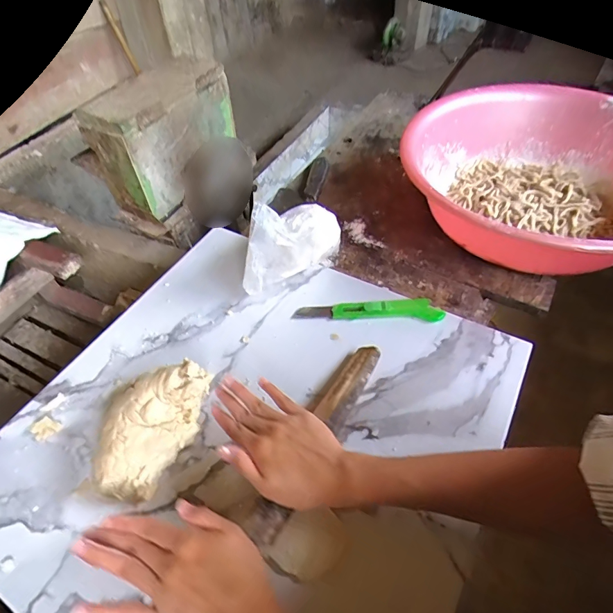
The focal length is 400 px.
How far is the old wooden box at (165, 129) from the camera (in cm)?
96.6
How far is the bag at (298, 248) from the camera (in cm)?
54.8
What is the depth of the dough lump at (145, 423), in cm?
42.5
